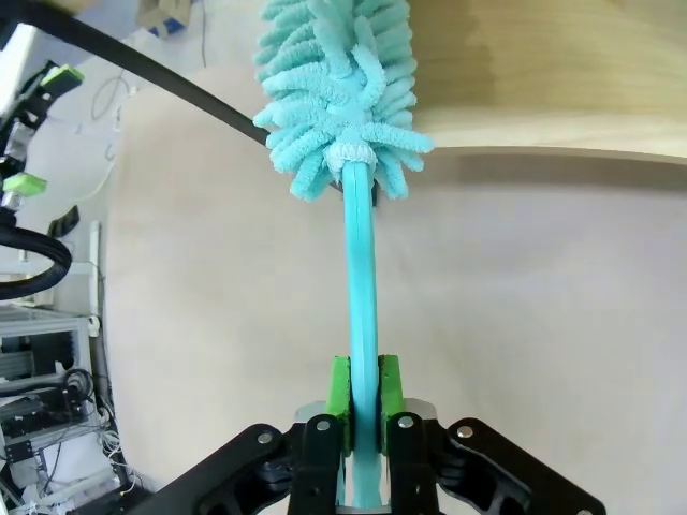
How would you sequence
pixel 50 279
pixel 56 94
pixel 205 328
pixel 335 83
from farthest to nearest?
1. pixel 205 328
2. pixel 50 279
3. pixel 56 94
4. pixel 335 83

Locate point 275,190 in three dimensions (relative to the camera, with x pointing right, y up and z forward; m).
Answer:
(-0.064, 0.088, 0.434)

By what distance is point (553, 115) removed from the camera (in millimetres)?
172

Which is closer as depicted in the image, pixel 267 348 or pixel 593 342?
pixel 593 342

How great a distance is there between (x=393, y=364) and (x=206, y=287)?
0.389 metres

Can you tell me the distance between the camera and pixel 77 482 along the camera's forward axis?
5.067 ft

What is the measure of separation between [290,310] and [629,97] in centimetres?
36.8

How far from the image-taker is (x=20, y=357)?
5.205 ft

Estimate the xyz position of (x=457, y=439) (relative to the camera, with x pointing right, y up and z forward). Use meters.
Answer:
(0.033, -0.045, 0.093)

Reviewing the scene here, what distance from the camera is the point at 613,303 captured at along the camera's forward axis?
11.24 inches

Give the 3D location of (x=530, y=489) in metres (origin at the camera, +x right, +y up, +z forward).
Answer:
(0.046, -0.051, 0.072)

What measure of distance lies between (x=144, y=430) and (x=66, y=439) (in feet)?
5.393

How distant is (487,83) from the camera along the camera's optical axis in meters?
0.188

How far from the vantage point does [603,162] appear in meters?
0.290

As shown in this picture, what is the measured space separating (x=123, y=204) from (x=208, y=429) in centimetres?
36.6

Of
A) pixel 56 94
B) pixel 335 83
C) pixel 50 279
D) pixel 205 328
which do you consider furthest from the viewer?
pixel 205 328

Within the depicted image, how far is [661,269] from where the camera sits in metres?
0.264

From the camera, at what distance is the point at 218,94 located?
47.6 cm

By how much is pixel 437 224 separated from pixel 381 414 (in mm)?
275

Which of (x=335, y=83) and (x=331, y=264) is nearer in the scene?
(x=335, y=83)

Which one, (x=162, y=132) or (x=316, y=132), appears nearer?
(x=316, y=132)

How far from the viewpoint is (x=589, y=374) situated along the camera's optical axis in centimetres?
29.2

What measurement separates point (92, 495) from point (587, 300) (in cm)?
230.1
